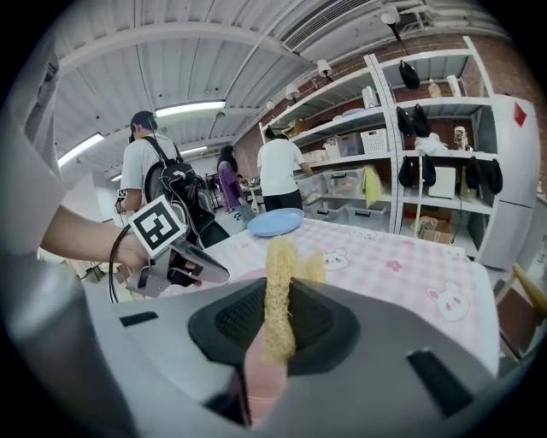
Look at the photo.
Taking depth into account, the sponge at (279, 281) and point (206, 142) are 532 cm apart.
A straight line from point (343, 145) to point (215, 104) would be 218 cm long.
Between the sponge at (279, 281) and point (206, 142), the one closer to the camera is the sponge at (279, 281).
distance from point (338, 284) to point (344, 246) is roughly 13 cm
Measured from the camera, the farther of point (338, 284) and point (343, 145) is point (343, 145).
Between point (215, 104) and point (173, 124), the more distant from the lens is point (173, 124).
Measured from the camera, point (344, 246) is 32 cm away.
